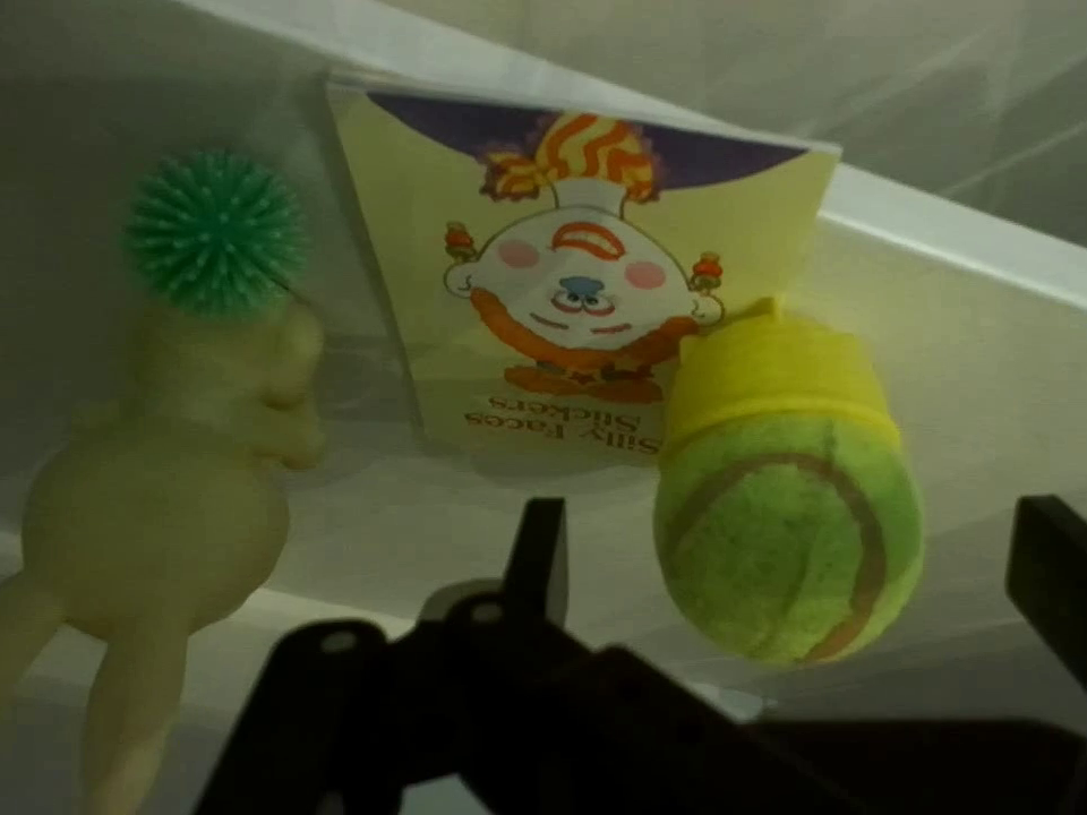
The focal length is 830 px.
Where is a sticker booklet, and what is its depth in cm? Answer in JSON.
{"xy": [588, 273], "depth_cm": 20.4}
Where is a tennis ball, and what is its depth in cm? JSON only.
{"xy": [793, 532], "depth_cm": 16.4}
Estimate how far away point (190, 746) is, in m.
0.462
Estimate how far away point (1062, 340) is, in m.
0.207
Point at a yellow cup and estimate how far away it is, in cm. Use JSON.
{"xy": [782, 368], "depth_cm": 19.3}
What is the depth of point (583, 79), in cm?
17.0
